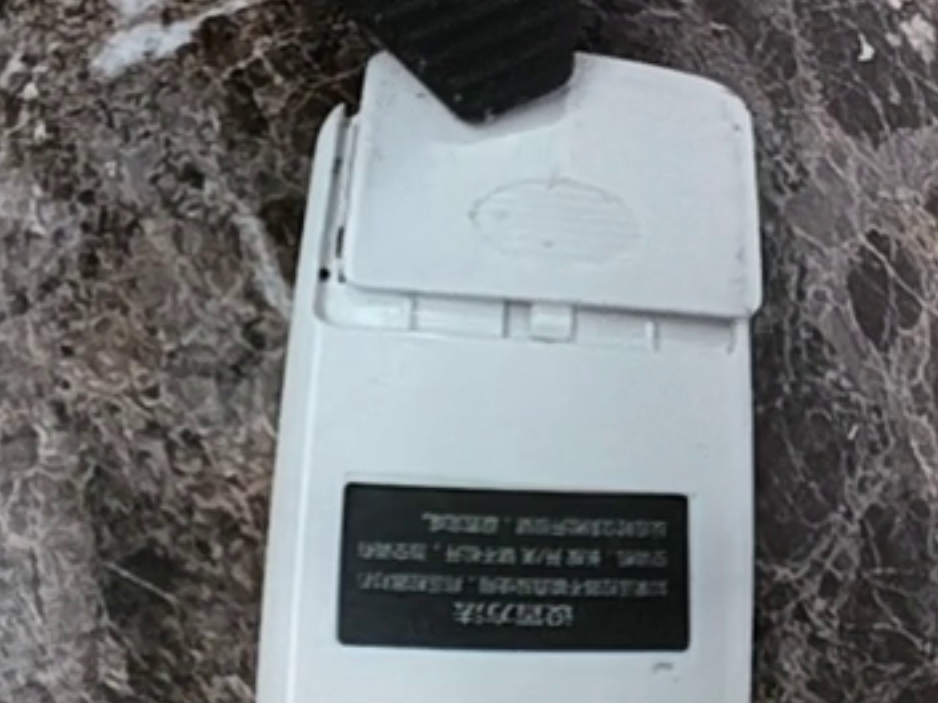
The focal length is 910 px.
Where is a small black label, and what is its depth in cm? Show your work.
Position in the image: (443, 565)
Endpoints: (343, 564), (689, 577)
Span in pixels = sqrt((689 - 343)^2 + (577 - 564)^2) = 346 px
Physical span ≈ 3.6 cm
Depth = focal length * physical span / span in pixels = 910 * 3.6 / 346 = 9.5 cm
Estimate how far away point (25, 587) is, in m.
0.100
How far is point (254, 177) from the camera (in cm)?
11.9
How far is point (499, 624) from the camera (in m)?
0.091
